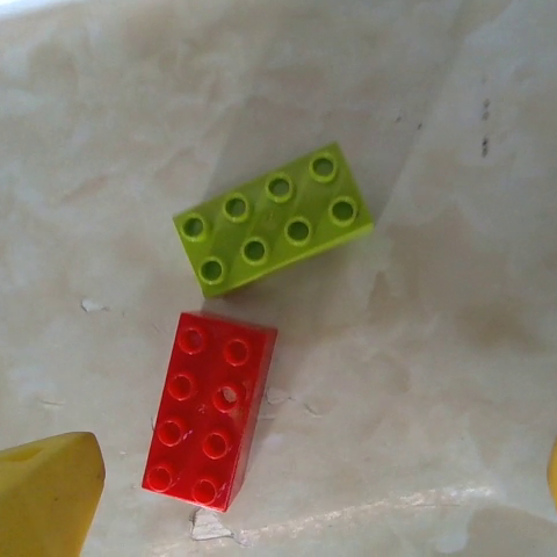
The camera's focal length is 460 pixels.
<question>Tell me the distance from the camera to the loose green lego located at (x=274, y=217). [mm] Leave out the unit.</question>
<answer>154</answer>
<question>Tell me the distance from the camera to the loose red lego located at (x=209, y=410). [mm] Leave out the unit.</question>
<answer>157</answer>
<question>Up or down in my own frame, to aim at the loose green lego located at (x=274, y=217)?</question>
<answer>up</answer>
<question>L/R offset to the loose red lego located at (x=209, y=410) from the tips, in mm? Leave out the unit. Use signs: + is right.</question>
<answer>-40</answer>
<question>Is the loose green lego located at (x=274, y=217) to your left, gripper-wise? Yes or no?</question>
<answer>yes</answer>
